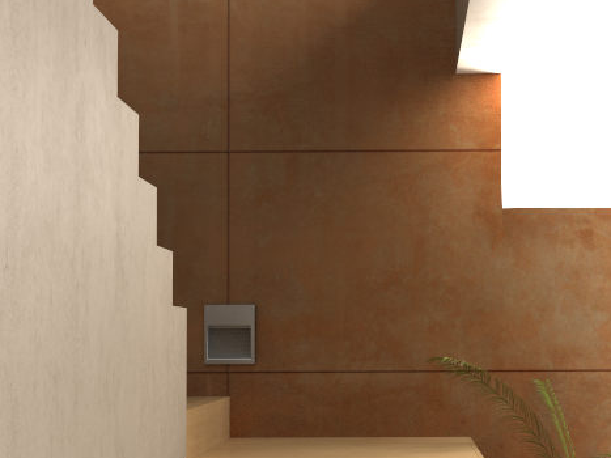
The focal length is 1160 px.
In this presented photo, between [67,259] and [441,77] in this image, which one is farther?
[441,77]

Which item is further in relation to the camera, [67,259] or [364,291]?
[364,291]

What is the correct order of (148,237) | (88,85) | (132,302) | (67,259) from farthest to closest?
(148,237) → (132,302) → (88,85) → (67,259)

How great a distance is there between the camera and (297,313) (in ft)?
16.7

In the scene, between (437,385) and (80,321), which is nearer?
(80,321)

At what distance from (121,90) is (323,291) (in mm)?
1267

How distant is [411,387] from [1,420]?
2.97 metres

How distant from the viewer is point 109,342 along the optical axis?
3.06m

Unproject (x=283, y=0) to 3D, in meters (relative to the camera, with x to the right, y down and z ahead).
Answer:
(-0.09, -1.01, 5.23)

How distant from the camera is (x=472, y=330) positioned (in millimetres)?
5022

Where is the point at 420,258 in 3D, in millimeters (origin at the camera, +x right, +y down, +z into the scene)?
(507, 130, 5075)

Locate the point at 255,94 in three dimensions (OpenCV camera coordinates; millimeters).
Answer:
(-216, -592, 5204)

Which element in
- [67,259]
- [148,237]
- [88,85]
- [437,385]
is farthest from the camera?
[437,385]

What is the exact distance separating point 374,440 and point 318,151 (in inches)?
50.8

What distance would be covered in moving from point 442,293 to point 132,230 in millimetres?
2045

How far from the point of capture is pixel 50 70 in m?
2.60

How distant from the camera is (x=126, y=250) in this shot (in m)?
3.26

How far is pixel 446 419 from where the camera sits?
500 cm

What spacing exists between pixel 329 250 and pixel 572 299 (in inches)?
42.9

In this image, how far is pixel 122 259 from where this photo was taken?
322 cm

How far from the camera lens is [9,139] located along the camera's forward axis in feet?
7.66

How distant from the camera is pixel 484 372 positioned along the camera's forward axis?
4.56 metres

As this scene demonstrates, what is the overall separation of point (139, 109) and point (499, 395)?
79.9 inches
